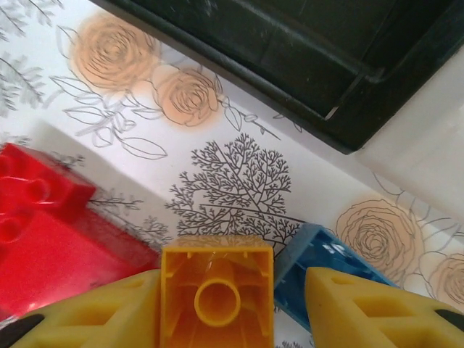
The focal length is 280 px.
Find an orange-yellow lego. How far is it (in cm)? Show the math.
Position in the image: (216, 277)
Edges: (161, 291), (272, 291)
Span in pixels = 272 - 161 = 111 px
Real span ~ 3.1 cm
Depth = focal length * real span / span in pixels = 280 * 3.1 / 111 = 7.8 cm
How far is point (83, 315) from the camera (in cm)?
6.8
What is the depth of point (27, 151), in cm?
10.9
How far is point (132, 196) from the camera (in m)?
0.123
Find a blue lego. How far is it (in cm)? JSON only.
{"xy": [307, 242], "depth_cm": 10.2}
